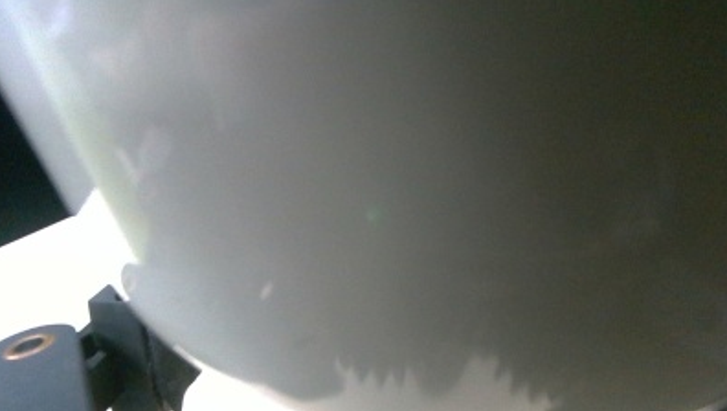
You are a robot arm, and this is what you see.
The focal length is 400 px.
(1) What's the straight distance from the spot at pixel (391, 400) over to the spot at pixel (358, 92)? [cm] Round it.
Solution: about 5 cm
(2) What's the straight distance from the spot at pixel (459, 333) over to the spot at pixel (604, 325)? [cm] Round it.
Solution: about 2 cm
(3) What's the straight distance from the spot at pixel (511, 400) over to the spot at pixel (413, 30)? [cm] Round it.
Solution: about 6 cm
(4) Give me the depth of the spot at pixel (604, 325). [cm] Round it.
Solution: about 5 cm
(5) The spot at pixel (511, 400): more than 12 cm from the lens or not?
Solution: no
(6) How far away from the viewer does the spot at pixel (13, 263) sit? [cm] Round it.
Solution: about 43 cm
